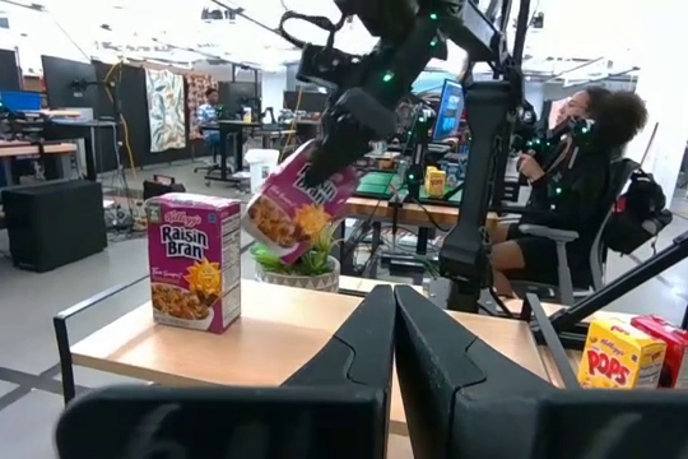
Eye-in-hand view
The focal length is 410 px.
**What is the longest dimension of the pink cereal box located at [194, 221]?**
Probably 12.6 centimetres.

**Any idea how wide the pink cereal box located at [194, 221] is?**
Roughly 8.2 centimetres.

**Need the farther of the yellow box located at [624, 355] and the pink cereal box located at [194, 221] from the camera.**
The yellow box lies farther out.

